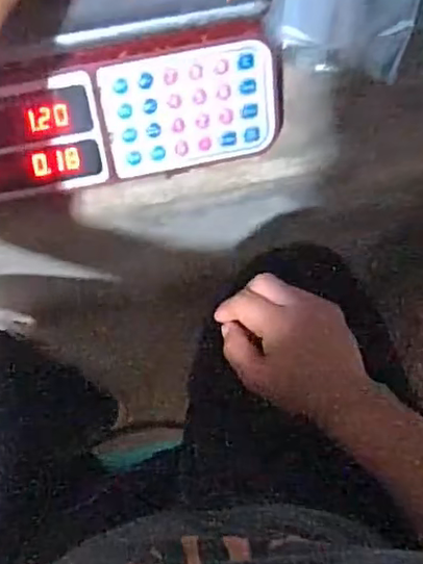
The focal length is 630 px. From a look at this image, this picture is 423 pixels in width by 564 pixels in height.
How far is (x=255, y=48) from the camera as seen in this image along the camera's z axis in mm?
490

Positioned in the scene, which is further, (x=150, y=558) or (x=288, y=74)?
(x=288, y=74)

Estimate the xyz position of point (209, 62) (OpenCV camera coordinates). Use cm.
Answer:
(-0.3, -15.8, 48.5)

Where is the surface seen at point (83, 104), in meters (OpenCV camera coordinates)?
(-0.097, -0.131, 0.487)

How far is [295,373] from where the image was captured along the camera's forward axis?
1.429 feet

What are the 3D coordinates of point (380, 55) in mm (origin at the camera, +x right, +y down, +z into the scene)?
(145, -192, 582)

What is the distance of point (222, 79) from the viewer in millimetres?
494

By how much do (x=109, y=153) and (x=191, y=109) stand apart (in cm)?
7.1

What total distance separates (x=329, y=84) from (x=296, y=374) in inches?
10.68

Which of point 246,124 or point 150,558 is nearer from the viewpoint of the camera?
point 150,558

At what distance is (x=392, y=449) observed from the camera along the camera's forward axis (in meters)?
0.397

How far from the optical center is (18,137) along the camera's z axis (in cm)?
49.1

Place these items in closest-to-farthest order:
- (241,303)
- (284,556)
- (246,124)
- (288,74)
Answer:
(284,556)
(241,303)
(246,124)
(288,74)

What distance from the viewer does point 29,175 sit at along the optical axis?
1.649 ft

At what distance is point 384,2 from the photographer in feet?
1.918

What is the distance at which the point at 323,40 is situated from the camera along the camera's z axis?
0.571 m

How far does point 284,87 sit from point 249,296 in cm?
21.3

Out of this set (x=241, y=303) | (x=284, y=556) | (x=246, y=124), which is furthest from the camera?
(x=246, y=124)

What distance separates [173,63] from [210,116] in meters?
0.048

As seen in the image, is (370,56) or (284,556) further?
(370,56)

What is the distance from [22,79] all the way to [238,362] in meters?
0.263

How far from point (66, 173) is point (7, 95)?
0.070 metres

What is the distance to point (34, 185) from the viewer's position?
506 millimetres
